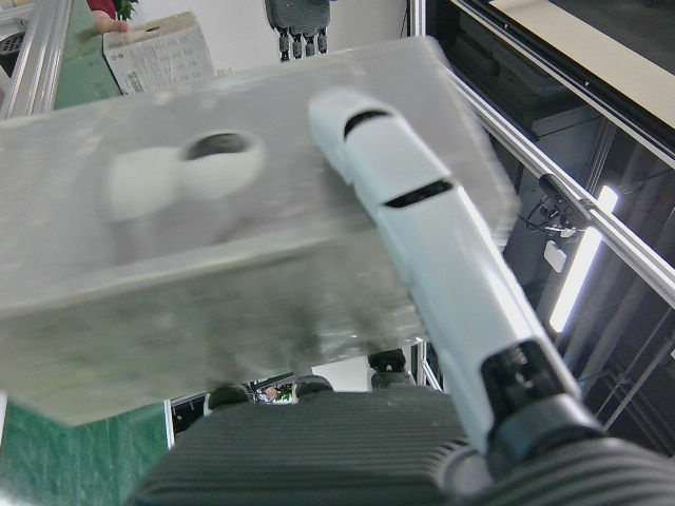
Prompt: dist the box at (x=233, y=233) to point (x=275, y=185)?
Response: Around 1.0in

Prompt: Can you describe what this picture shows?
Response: A robot hand with white and black fingers is close to a blurry pale box, with a green surface, another box, metal rails and a bright tube light in the background.

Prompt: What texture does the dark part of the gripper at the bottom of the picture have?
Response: It is covered in narrow parallel ridges.

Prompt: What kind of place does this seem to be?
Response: An indoor workshop or industrial space

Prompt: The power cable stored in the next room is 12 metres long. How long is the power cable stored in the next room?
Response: 12 metres

